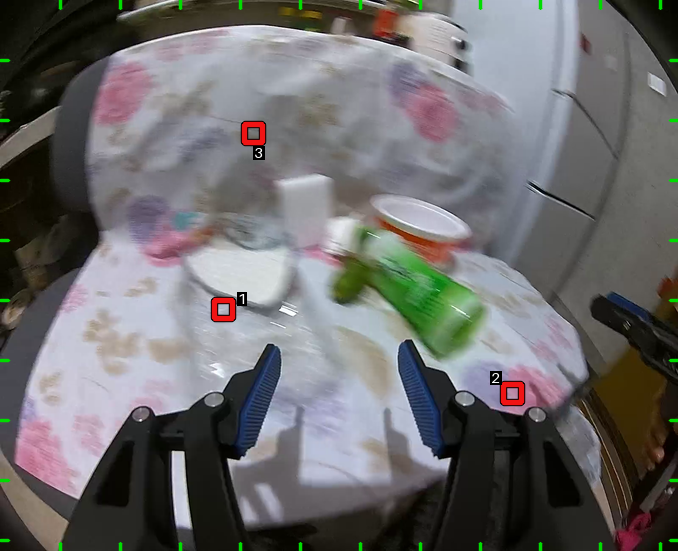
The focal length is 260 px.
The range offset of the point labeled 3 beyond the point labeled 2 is 75 mm.
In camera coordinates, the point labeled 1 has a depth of 245 mm.
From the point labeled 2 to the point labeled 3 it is 426 mm.
